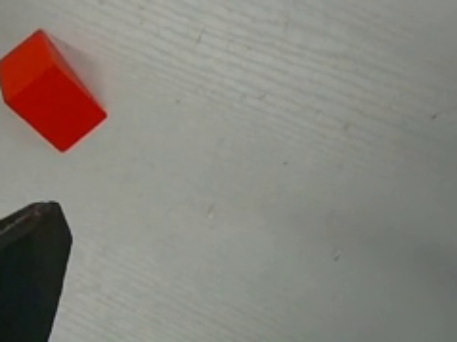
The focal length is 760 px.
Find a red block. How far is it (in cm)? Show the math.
Position in the image: (44, 90)
Edges: (12, 50), (81, 136)
Apparent span = sqrt((81 - 12)**2 + (136 - 50)**2) = 110 px
True span ~ 4.6 cm
Depth = focal length * true span / apparent span = 760 * 4.6 / 110 = 31.8 cm
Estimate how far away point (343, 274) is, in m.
0.303
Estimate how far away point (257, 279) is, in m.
0.305
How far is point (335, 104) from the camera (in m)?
0.308
